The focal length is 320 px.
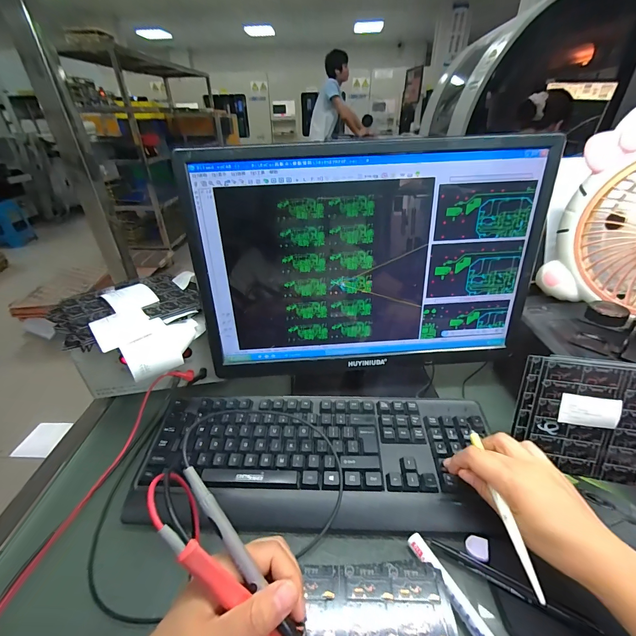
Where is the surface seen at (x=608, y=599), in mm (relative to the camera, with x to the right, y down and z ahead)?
(212, 206, 230)

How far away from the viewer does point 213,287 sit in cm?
40.5

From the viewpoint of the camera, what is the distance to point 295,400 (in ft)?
1.448

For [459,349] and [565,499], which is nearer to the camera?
[565,499]

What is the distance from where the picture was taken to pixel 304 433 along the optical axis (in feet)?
1.319

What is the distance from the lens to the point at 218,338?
43.7 centimetres

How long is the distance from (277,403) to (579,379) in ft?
1.212

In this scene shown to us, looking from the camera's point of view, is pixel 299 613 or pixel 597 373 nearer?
pixel 299 613

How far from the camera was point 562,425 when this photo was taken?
0.380 metres

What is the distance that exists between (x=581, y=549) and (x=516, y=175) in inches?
14.54

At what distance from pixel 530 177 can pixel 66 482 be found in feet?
2.192

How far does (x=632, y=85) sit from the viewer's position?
1804 millimetres

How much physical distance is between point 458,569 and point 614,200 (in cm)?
52.9

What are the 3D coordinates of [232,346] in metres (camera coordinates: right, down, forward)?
(-0.121, 0.041, 0.446)

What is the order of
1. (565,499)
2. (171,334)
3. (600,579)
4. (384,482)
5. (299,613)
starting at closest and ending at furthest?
(299,613) < (600,579) < (565,499) < (384,482) < (171,334)

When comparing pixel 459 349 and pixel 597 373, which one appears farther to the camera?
pixel 459 349

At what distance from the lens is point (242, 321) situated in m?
0.798

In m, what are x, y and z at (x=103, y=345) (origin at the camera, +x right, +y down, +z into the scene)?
(-0.238, 0.031, 0.350)

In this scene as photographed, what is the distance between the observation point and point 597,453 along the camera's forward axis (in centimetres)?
37.9

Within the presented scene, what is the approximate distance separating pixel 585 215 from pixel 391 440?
1.329ft

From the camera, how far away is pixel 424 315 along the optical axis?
0.441m

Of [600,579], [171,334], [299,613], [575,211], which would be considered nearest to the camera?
[299,613]

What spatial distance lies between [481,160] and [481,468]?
332mm
